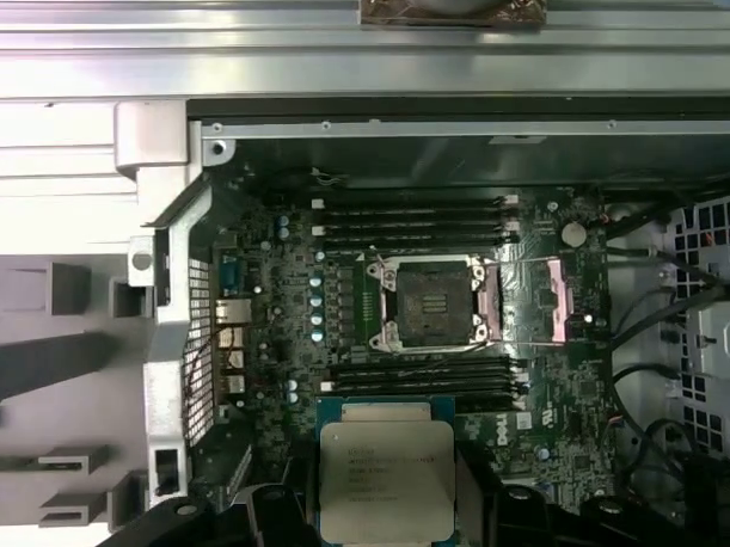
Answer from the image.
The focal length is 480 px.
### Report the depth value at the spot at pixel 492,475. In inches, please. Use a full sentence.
The spot at pixel 492,475 appears at a camera distance of 5 inches.

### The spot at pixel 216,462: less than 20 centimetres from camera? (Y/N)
N.

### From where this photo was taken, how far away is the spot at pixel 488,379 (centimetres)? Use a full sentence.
From the lens, the spot at pixel 488,379 is about 37 centimetres away.

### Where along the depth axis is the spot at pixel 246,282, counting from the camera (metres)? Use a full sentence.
Along the camera's viewing axis, the spot at pixel 246,282 is 0.36 metres out.

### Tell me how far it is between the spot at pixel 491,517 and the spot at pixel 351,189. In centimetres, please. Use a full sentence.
From the spot at pixel 491,517 to the spot at pixel 351,189 it is 29 centimetres.

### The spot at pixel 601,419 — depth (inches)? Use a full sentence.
The estimated depth of the spot at pixel 601,419 from the camera is 15 inches.

